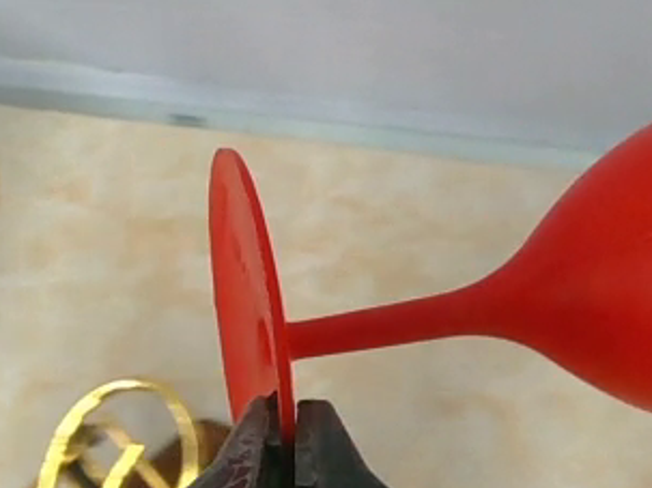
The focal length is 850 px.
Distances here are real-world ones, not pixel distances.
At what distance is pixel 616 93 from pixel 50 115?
0.427 metres

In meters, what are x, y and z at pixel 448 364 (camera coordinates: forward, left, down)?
(0.504, -0.073, 0.073)

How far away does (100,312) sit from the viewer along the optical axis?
593 millimetres

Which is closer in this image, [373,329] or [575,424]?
[373,329]

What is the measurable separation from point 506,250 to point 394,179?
8.9 centimetres

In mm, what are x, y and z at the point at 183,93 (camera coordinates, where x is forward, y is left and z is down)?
(635, 106, -112)

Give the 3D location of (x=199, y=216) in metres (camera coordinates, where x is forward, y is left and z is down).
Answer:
(0.595, 0.089, -0.019)

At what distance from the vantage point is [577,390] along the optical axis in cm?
47.5

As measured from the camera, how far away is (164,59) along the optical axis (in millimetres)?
616

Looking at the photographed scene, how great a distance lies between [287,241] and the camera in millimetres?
566

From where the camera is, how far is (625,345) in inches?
6.31

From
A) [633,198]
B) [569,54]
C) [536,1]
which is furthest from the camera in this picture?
[569,54]

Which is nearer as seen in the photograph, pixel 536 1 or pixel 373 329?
pixel 373 329

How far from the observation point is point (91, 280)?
60.5cm

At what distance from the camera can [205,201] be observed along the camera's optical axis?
598 mm

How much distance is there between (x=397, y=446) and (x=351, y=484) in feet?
1.336

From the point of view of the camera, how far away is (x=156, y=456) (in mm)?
534

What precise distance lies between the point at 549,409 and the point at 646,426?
0.172ft

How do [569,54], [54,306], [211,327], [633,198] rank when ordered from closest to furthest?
1. [633,198]
2. [569,54]
3. [211,327]
4. [54,306]

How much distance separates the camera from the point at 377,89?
0.564 metres

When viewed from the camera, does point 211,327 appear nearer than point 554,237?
No

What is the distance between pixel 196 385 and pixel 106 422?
65 mm

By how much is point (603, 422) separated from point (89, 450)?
0.328 metres
